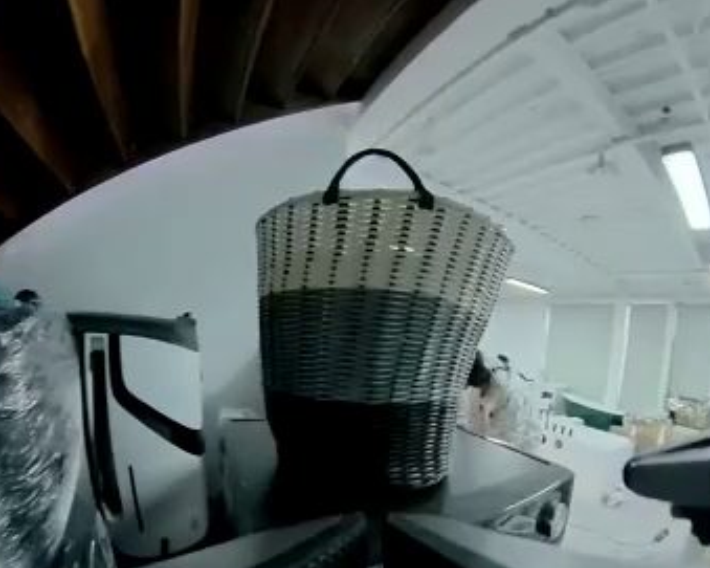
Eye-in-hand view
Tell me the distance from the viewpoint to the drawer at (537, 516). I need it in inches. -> 14.8 in
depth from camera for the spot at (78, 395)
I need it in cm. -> 46.9 cm
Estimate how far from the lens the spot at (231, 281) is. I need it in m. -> 1.570 m
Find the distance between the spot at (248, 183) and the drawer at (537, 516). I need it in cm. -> 175.3 cm
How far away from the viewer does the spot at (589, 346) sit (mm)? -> 4840 mm
